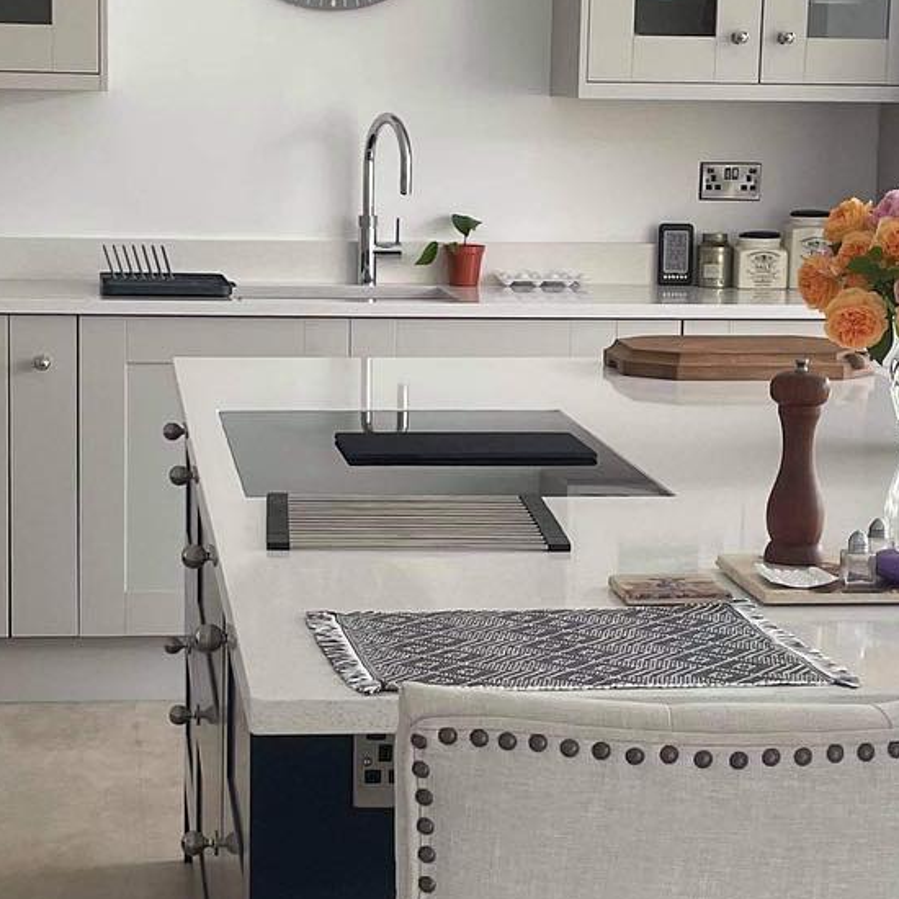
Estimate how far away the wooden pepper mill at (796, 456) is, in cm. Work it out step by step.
Opposite edges: (799, 362), (791, 570)
Actual span ~ 22.1 cm
Apparent span = sqrt((799 - 791)**2 + (570 - 362)**2) = 208 px
Focal length ~ 2230 px
Distance from the camera = focal length * actual span / apparent span = 2230 * 22.1 / 208 = 236.9 cm
